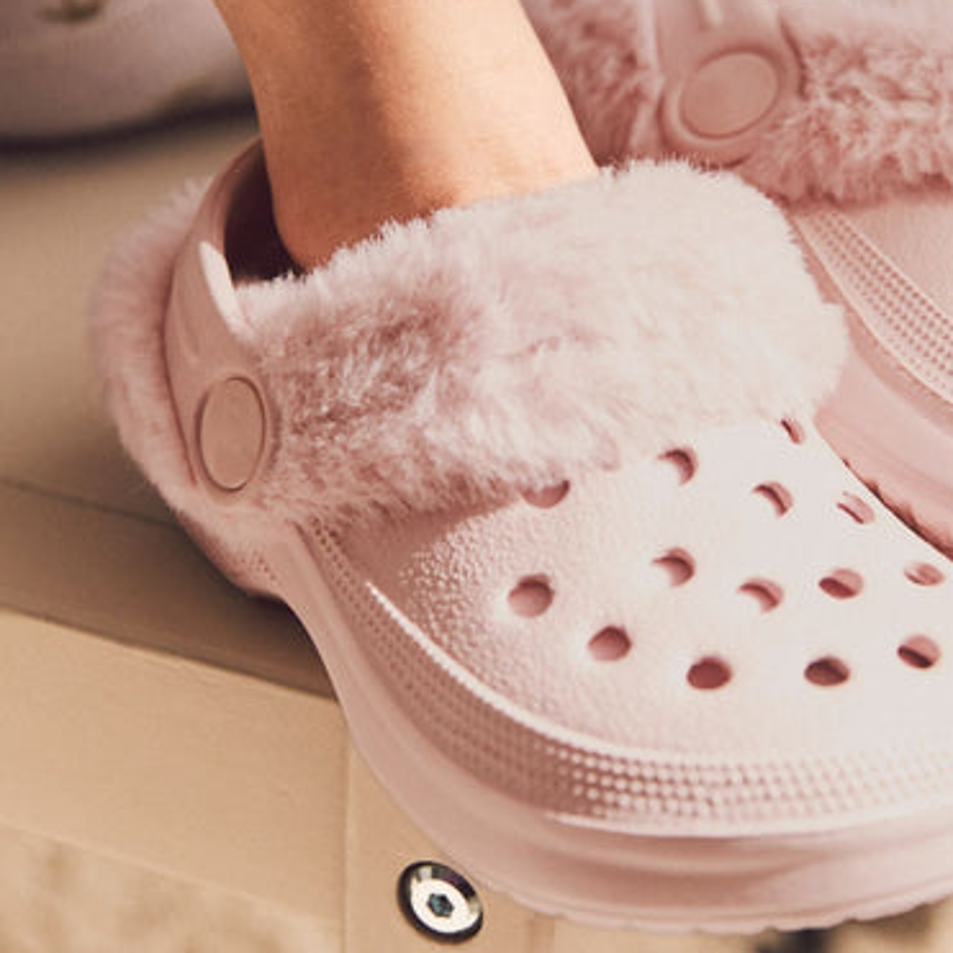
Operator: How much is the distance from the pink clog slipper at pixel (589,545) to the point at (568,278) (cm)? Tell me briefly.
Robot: 4.4 cm or so.
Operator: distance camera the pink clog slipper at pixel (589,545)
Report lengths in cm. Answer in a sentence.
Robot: Its depth is about 50.7 cm.
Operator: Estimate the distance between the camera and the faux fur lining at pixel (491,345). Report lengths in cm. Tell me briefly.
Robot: 50.9 cm from the camera.
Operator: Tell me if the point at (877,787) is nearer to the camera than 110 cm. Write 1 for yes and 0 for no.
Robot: 1
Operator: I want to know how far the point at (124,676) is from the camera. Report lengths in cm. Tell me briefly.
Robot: About 55.1 cm.
